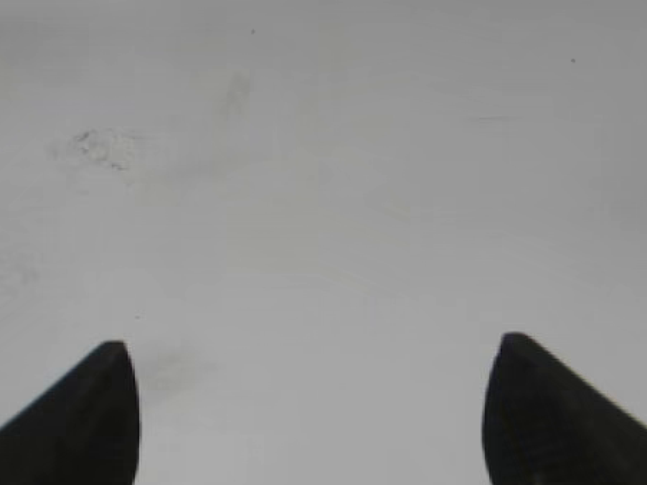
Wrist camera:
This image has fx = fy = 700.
Any bare table in view? Yes
